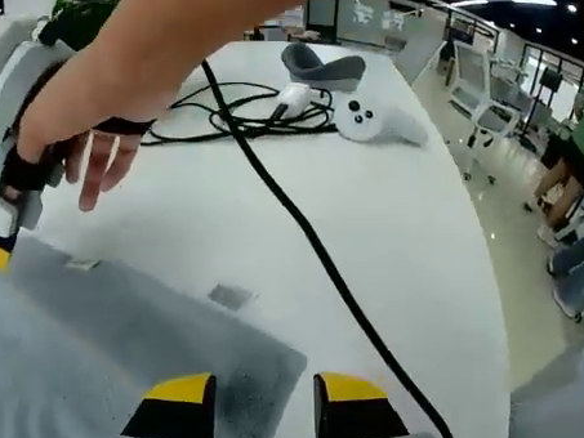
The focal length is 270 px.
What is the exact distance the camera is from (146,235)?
207 mm

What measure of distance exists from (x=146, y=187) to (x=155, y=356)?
0.182 meters

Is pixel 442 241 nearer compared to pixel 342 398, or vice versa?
pixel 342 398

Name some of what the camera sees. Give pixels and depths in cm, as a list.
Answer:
- nubby grey towel (66, 376): 11.0 cm

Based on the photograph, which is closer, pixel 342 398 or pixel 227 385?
pixel 342 398

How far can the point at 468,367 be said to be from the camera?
0.452 ft

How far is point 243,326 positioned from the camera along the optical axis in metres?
0.157

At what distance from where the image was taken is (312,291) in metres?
0.180

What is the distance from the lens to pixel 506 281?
1.270m

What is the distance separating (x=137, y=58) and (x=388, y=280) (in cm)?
21.1

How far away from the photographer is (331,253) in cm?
20.5

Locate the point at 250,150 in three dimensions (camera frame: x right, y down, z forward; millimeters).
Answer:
(-46, -80, 306)

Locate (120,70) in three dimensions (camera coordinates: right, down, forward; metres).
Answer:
(-0.083, -0.078, 0.102)

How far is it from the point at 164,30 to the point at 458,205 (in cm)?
30.7

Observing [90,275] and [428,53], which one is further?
[428,53]

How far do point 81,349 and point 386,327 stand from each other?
0.681 ft

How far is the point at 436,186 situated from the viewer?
29.0 cm

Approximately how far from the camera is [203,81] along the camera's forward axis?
0.552 meters
